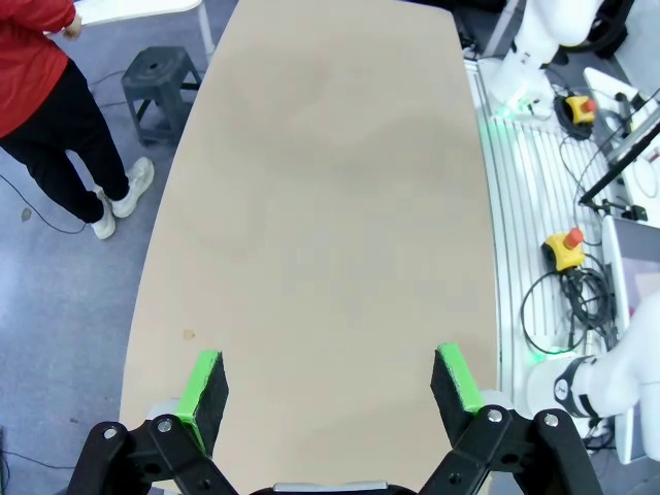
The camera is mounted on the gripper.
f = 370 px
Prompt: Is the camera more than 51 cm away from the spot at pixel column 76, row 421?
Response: Yes.

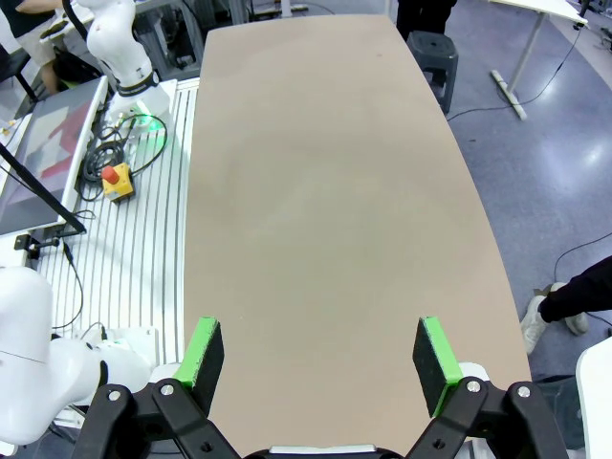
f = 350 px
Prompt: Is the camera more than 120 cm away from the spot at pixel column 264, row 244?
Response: No.

